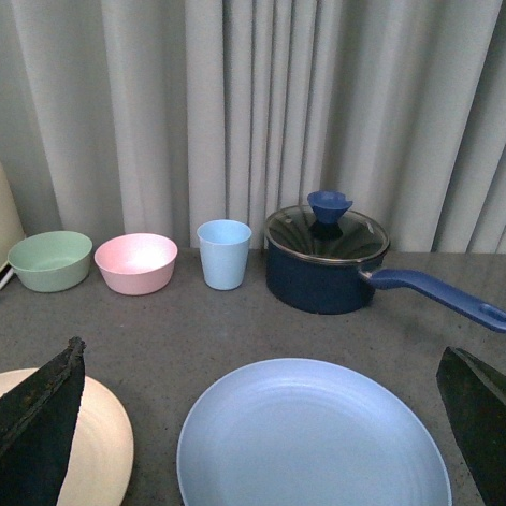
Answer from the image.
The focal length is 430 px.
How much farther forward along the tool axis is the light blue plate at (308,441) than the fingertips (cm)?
18.5 cm.

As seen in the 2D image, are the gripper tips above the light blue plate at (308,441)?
Yes.

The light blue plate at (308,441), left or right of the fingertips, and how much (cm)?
Right 7.2 cm.

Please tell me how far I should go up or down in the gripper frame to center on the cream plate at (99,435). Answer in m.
Down 0.257 m.

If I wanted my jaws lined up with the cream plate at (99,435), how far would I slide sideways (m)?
Left 0.120 m.

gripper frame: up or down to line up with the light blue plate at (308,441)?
Down.

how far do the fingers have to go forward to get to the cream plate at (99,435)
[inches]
7.0 in.

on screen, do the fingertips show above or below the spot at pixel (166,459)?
Above.

